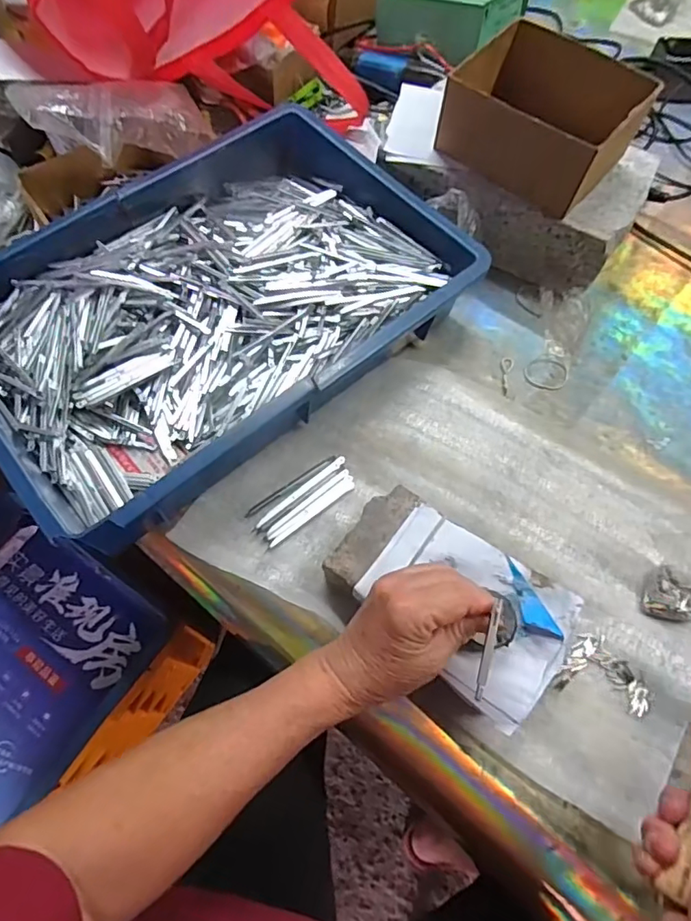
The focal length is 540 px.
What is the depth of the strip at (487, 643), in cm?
31.5
